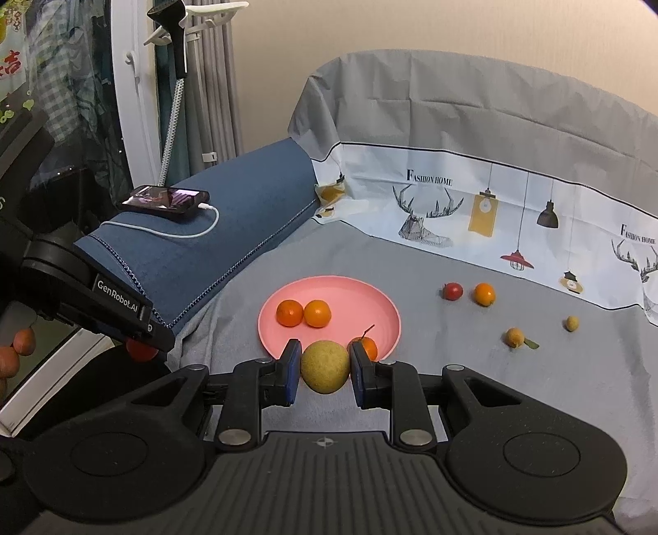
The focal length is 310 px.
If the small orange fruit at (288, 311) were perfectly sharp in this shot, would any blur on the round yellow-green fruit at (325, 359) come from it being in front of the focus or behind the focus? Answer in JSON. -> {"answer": "in front of the focus"}
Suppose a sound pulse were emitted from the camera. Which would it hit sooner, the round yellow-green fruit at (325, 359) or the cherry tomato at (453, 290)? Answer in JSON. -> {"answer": "the round yellow-green fruit"}
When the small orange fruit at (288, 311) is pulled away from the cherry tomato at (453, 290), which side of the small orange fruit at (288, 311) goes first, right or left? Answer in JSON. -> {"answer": "left"}
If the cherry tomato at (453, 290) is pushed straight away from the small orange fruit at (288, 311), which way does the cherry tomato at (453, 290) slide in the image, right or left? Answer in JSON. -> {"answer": "right"}
